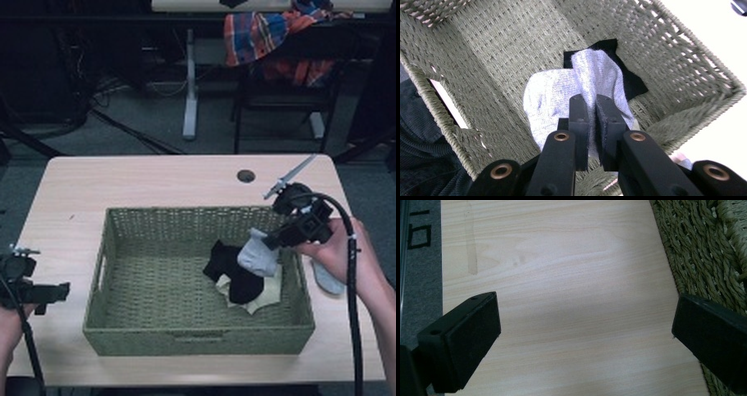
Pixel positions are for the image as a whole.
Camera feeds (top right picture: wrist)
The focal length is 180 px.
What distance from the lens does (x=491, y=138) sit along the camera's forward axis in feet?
0.828

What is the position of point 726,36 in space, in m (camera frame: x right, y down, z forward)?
(0.256, -0.102, 0.294)

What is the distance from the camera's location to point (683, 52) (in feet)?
0.640

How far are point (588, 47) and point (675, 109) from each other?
162 mm

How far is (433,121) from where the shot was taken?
313mm

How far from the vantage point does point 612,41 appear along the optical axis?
0.284 m

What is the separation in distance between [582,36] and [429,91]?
22.7 centimetres

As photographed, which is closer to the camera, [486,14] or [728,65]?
[728,65]

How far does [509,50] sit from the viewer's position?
30.9 centimetres

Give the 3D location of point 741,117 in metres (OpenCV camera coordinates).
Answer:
(0.260, 0.030, 0.273)

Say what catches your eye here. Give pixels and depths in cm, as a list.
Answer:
- light grey sock (564, 94): 10.7 cm

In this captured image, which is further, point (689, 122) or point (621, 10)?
point (621, 10)

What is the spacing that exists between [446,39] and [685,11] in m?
0.425

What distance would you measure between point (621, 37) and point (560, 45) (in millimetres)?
102

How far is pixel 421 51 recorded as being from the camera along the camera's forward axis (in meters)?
0.242

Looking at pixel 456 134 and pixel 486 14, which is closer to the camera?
pixel 456 134

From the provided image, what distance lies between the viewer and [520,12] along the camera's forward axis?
31.8 cm

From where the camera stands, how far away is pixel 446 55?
1.024 feet
